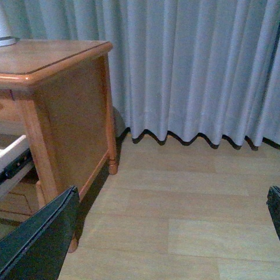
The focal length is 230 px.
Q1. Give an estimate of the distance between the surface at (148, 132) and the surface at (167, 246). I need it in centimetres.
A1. 68.5 cm

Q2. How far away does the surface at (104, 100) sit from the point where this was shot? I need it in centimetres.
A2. 76.7 cm

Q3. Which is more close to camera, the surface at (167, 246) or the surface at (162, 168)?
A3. the surface at (167, 246)

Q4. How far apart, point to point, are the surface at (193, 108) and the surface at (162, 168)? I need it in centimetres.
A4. 29.4 cm

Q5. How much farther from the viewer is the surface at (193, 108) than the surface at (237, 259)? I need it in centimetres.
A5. 38.3 cm

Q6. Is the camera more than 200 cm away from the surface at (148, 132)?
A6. no

